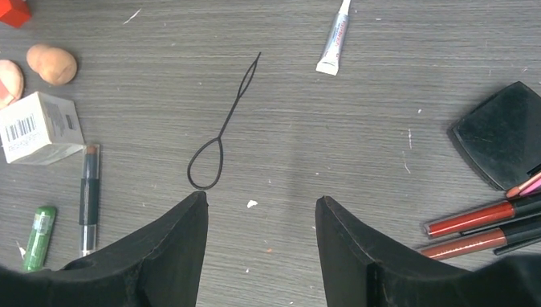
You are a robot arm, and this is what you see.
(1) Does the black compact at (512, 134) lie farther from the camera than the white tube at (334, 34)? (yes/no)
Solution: no
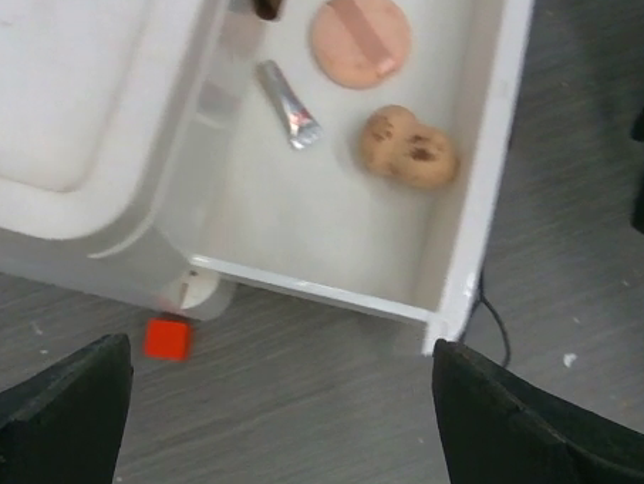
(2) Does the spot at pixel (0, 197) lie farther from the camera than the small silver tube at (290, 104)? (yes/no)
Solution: no
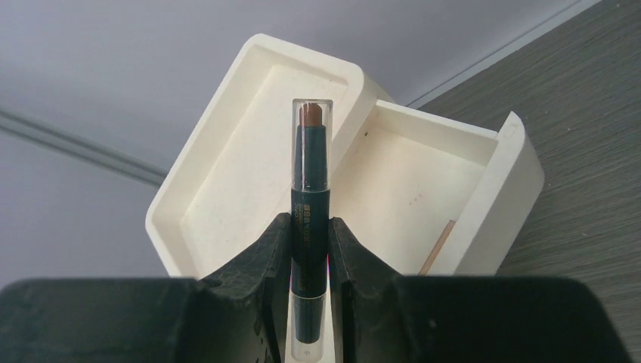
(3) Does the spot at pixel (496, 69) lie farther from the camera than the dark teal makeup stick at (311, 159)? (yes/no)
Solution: yes
